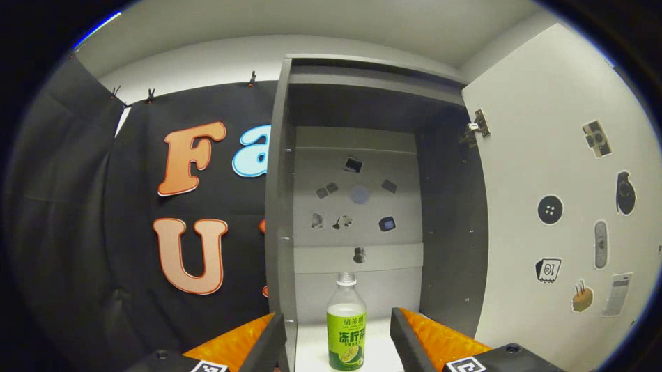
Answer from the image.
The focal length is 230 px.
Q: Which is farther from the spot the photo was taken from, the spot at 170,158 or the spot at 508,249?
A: The spot at 170,158.
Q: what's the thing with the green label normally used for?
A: holding a drink
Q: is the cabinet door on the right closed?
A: No, it's swung open.
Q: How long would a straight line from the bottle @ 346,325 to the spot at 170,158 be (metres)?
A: 0.874 metres.
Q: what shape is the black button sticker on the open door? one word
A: Round
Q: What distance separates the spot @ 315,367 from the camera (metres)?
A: 0.257 metres.
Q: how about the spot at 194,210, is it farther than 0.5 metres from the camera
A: Yes.
